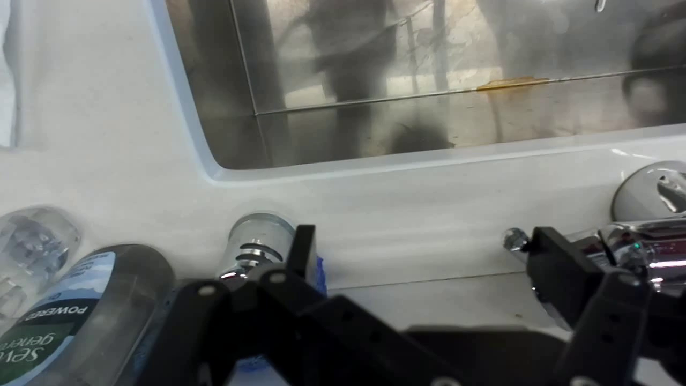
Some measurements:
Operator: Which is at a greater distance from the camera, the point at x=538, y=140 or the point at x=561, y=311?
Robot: point at x=538, y=140
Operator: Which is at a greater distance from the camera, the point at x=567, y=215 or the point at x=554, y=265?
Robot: point at x=567, y=215
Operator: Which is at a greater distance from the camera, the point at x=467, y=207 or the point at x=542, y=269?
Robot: point at x=467, y=207
